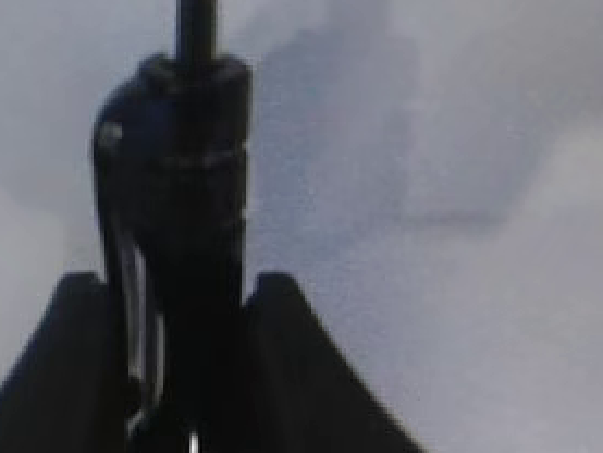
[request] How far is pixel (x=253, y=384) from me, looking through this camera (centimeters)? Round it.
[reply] Pixel (x=253, y=384) sits about 10 centimeters away.
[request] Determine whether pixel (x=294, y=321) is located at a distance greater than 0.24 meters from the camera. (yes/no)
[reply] no
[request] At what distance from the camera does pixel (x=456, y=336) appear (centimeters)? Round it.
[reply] Looks like 15 centimeters.
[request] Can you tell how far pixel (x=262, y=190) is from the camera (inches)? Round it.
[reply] Roughly 5 inches from the viewpoint.
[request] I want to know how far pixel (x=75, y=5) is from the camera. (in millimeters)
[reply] About 124 millimeters.
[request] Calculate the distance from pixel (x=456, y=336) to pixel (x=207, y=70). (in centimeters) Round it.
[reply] I get 6 centimeters.
